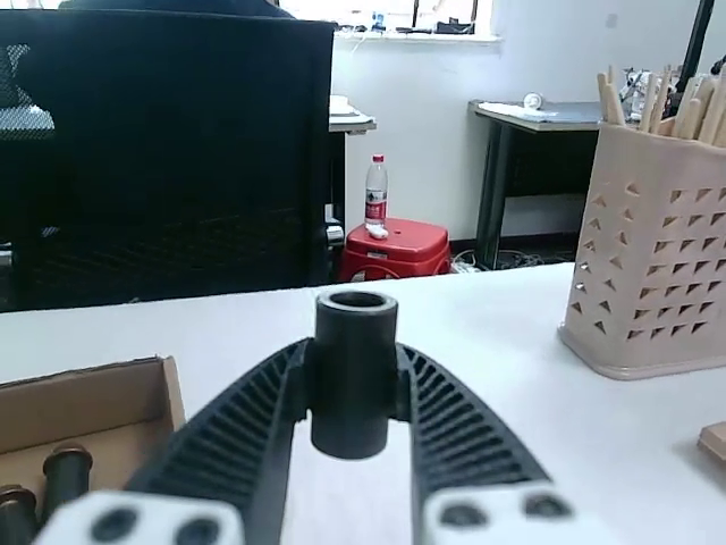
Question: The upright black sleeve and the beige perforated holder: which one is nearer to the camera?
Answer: the upright black sleeve

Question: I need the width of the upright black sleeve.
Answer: about 2 centimeters

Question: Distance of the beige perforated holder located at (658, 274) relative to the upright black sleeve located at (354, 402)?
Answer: about 25 centimeters

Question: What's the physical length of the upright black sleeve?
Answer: about 4 centimeters

